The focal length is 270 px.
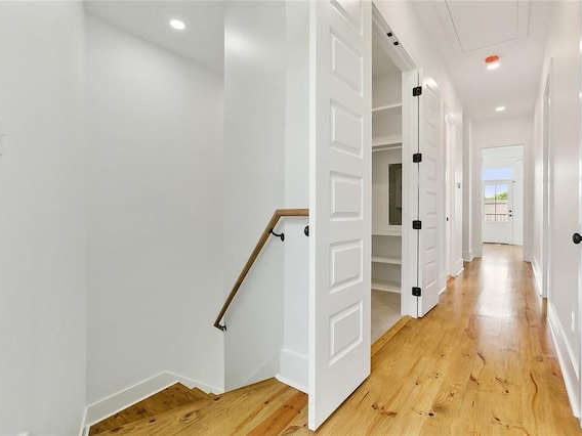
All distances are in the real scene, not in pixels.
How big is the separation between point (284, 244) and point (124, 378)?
2.47m

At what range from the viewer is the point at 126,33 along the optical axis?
9.99 ft

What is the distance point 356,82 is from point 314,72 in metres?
0.44

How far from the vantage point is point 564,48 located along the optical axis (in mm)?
1937

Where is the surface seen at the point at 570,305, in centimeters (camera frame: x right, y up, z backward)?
(183, -57, -169)

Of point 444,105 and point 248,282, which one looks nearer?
point 248,282

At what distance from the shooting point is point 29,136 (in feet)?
4.34

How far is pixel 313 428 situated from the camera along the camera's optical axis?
4.21ft

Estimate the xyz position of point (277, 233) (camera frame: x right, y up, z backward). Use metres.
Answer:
(-0.09, -0.12, -1.98)

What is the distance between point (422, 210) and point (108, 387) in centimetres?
357

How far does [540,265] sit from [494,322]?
1945 mm

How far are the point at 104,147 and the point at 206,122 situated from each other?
128 cm

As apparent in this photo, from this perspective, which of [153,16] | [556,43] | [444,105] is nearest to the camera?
[556,43]

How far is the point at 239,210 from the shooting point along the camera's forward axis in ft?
8.01

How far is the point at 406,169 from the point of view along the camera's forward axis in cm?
262

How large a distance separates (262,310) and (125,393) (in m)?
2.02

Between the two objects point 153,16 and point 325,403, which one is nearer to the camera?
point 325,403

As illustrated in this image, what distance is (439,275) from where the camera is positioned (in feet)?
10.2

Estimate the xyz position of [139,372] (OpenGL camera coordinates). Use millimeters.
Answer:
(-1632, -1677, -3063)

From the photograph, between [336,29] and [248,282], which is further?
[248,282]

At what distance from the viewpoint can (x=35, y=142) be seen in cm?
140

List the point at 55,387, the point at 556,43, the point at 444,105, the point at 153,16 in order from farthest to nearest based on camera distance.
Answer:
1. the point at 444,105
2. the point at 153,16
3. the point at 556,43
4. the point at 55,387

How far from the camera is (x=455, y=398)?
145cm
